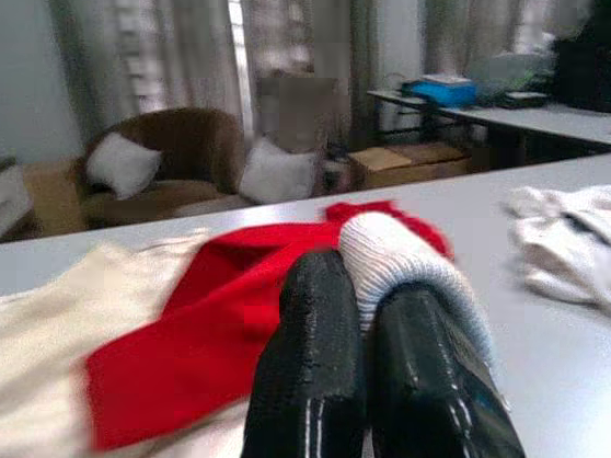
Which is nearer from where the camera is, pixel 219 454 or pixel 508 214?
pixel 219 454

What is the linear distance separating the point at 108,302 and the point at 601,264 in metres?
0.494

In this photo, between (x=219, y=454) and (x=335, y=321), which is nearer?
(x=335, y=321)

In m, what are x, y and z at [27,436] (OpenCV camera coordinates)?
(-0.180, 0.135, 0.292)

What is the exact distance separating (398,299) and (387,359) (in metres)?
0.012

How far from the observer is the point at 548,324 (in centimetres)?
42.0

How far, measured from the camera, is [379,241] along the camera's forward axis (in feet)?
0.274

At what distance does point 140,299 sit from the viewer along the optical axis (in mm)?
438

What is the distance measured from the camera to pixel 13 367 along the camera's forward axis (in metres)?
0.339

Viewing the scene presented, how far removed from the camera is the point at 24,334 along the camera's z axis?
37.2 centimetres

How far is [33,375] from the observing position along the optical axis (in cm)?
33.6

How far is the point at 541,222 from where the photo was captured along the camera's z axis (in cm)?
60.2

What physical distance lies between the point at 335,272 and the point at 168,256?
500 millimetres

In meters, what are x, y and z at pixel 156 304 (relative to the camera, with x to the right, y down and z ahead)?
(-0.144, 0.073, 0.436)

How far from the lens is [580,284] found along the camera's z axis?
0.453 meters

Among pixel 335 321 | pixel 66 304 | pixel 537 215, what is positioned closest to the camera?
pixel 335 321

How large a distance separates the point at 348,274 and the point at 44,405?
32.0cm

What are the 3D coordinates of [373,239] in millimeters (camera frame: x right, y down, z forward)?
(13, 2, 85)

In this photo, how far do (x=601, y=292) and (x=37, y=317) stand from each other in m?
0.533

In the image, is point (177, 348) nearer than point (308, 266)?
No

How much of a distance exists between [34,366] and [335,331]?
0.360 m

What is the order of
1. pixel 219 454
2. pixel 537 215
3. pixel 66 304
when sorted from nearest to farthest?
pixel 219 454 < pixel 66 304 < pixel 537 215

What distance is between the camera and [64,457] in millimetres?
277
